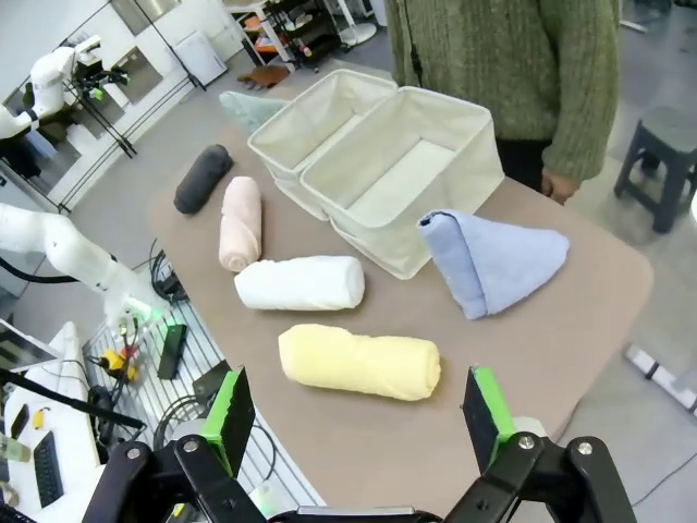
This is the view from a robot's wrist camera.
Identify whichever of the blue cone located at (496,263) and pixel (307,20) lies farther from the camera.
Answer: pixel (307,20)
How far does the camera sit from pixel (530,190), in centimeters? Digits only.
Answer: 63.2
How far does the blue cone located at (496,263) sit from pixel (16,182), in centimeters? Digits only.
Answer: 460.1
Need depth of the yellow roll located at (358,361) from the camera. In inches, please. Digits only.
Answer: 20.4
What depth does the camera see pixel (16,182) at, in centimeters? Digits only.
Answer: 303.2
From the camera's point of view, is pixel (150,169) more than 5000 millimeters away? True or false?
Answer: false
